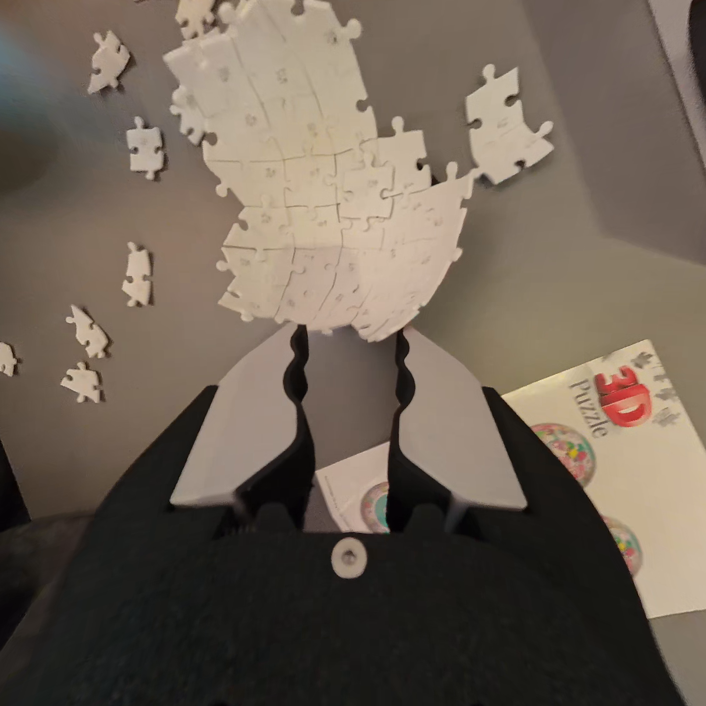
Query: Could you estimate how far the shell @ <325, 214> is from the camera in metres?
Result: The camera is separated from the shell @ <325, 214> by 0.15 meters.
Query: Is the point at <131, 334> at a shallower depth than the point at <671, 252>? True or false?
Result: False.
Query: Is the distance from the camera to the point at <552, 394> greater than the distance to the point at <402, 182>? True or false?
Result: True.
Query: I want to know how far the point at <693, 524> is from the camera. Answer in metres.
Result: Looking through the camera, the point at <693, 524> is about 0.16 meters away.
Query: What's the depth of the point at <671, 463> in this frame in metres?
Result: Measured from the camera, the point at <671, 463> is 0.16 meters away.
Query: Camera-to-point at <329, 348> range in metres?
Result: From the lens, the point at <329, 348> is about 0.20 meters away.
